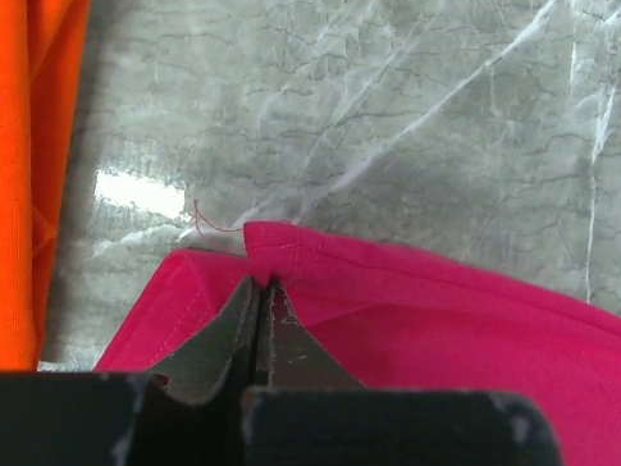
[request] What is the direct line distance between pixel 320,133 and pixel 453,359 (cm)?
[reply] 10.1 cm.
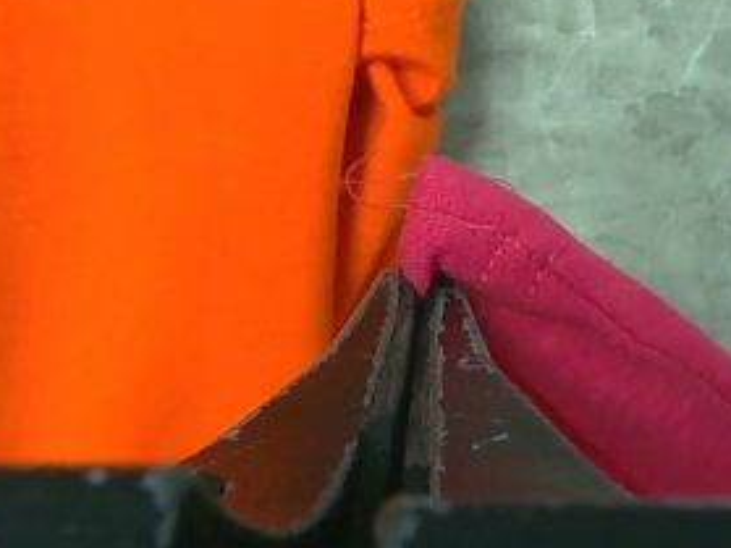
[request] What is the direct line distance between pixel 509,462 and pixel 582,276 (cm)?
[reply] 8.9 cm.
